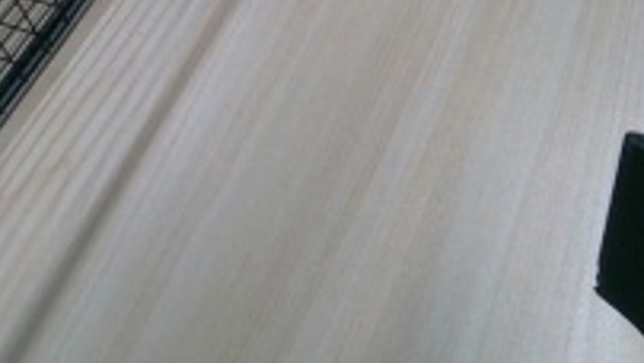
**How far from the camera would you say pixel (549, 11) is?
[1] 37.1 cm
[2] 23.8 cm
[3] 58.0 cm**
[2]

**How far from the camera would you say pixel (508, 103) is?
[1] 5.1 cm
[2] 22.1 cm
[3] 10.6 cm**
[2]

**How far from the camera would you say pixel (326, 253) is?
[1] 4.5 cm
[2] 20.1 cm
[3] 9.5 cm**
[2]

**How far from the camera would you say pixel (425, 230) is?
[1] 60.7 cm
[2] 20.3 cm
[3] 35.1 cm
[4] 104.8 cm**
[2]

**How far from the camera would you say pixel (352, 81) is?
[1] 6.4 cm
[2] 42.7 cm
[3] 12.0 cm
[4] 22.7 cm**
[4]

